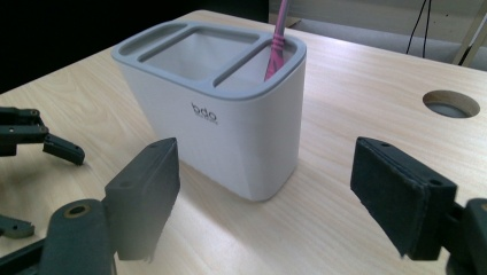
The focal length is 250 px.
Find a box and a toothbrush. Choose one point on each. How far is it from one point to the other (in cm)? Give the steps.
Box: pixel (192, 63), depth ≈ 24.3 cm
Toothbrush: pixel (276, 60), depth ≈ 17.3 cm
Offset in the image plane ≈ 7.5 cm
Depth offset = 24.3 - 17.3 = 7.0 cm
Total distance = √(offset in the image plane² + depth offset²) = √(7.5² + 7.0²) = 10.3 cm
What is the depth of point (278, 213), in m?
0.20
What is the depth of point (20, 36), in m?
0.79
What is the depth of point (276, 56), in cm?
17.3
